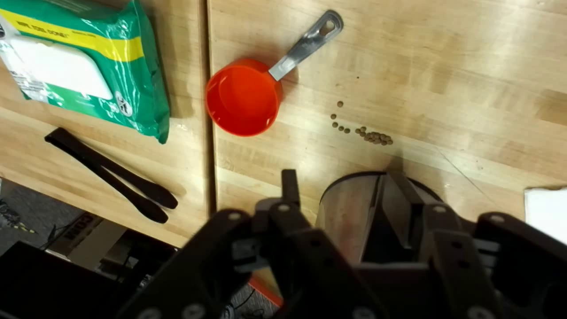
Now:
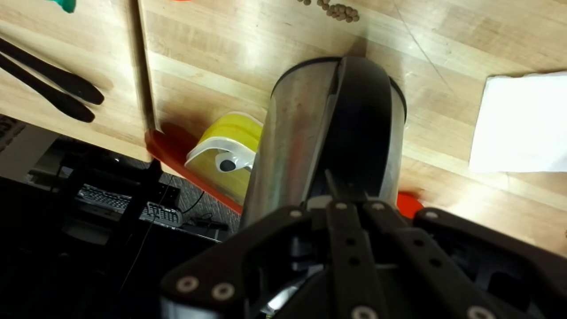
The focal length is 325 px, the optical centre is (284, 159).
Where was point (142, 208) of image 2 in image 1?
hidden
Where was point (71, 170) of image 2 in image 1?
[136, 260]
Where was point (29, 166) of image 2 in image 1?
[102, 255]
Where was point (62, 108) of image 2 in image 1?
[142, 210]
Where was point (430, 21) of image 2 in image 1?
[457, 144]
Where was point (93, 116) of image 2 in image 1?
[166, 217]
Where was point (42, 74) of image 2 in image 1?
[132, 184]
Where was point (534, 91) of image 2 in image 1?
out of view
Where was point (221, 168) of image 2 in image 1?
hidden
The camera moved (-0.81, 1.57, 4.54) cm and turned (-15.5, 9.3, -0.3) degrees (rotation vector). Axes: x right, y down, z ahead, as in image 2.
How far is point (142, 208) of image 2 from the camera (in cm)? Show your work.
Same point in image 1: hidden, so can't triangulate
Depth ≈ 142.3 cm
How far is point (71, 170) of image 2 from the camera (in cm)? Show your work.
Same point in image 1: (136, 260)
Lens distortion: small
Without the rotation = (136, 260) rotated by (15.5, -9.3, 0.3) degrees = (75, 173)
Parallax in x = 75 - 71 = 4 px, too small to triangulate
Depth ≈ 163.1 cm
